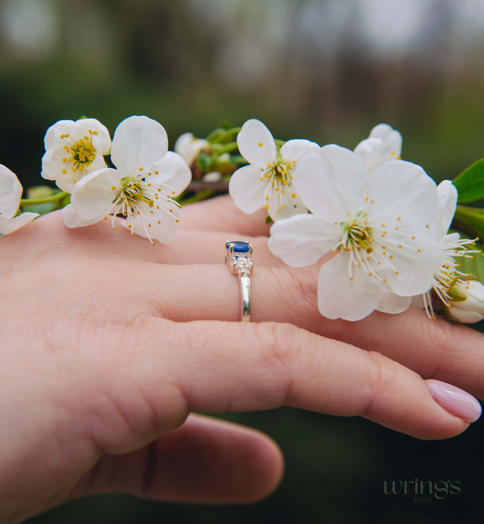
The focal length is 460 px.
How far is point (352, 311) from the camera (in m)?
0.10
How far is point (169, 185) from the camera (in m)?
0.12
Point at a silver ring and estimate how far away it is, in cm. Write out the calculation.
Pixel: (242, 271)
Edge pixels: (236, 241), (248, 320)
Apparent size = sqrt((248 - 236)^2 + (320 - 241)^2) = 80 px
Real size ≈ 2.1 cm
Distance = focal length * real size / apparent size = 460 * 2.1 / 80 = 12.1 cm
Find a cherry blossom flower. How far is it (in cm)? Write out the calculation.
Pixel: (362, 232)
Edge pixels: (321, 147), (401, 310)
Apparent size = sqrt((401 - 321)^2 + (310 - 147)^2) = 182 px
Real size ≈ 3.9 cm
Distance = focal length * real size / apparent size = 460 * 3.9 / 182 = 9.9 cm
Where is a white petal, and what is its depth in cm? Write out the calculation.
Pixel: (332, 183)
Edge pixels: (312, 153), (352, 216)
Apparent size = sqrt((352 - 312)^2 + (216 - 153)^2) = 75 px
Real size ≈ 1.6 cm
Distance = focal length * real size / apparent size = 460 * 1.6 / 75 = 9.8 cm
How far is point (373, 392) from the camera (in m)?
0.10
